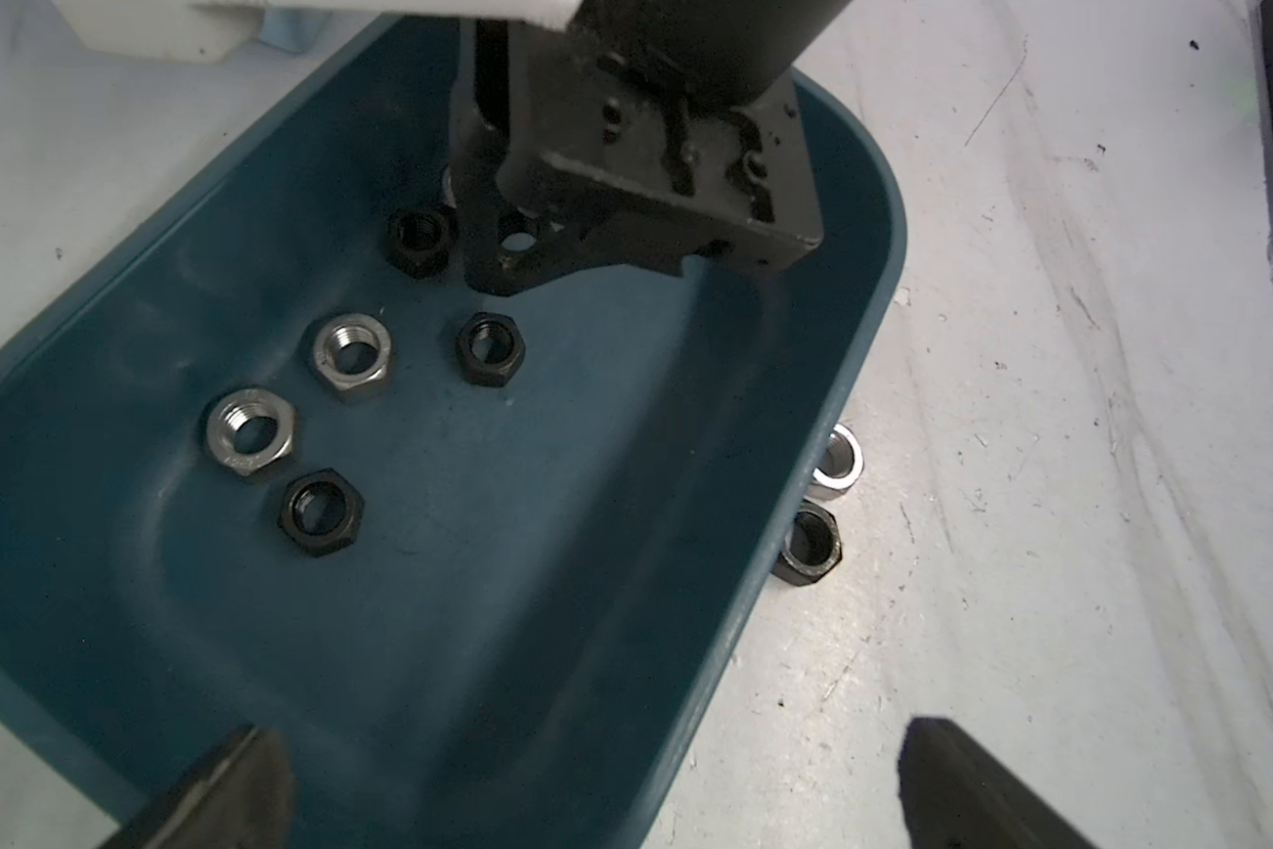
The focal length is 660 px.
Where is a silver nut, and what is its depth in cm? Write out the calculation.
Position in the image: (239, 438)
Edges: (233, 392), (268, 465)
Span in the image = sqrt((268 - 233)**2 + (465 - 392)**2) = 81 px
Real span ~ 2.3 cm
Distance = focal length * real span / span in the image = 660 * 2.3 / 81 = 18.7 cm
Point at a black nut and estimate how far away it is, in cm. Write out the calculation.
Position in the image: (323, 508)
Edges: (291, 482), (352, 543)
Span in the image = sqrt((352 - 291)**2 + (543 - 482)**2) = 86 px
Real span ~ 2.4 cm
Distance = focal length * real span / span in the image = 660 * 2.4 / 86 = 18.4 cm
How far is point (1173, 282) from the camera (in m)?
0.304
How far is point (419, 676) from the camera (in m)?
0.184
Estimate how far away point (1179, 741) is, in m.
0.227
